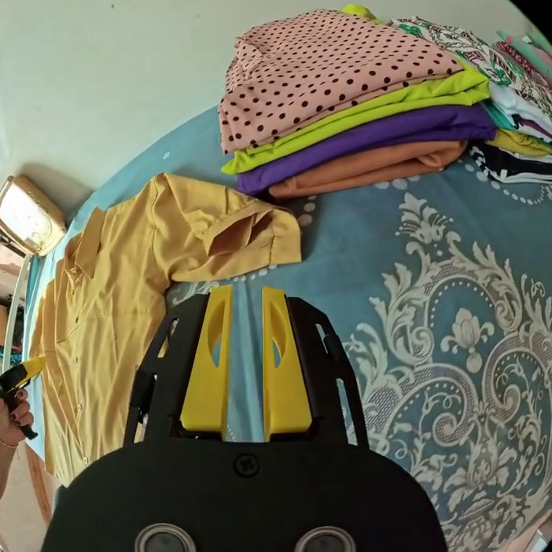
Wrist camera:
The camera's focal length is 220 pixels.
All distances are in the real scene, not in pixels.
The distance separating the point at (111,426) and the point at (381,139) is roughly 49cm.
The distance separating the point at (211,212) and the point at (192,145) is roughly 24cm.
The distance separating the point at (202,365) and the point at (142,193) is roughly 42cm.
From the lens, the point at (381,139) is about 17cm away.
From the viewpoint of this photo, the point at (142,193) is 36cm away.
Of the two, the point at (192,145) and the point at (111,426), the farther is the point at (192,145).
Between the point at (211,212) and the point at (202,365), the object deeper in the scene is the point at (211,212).
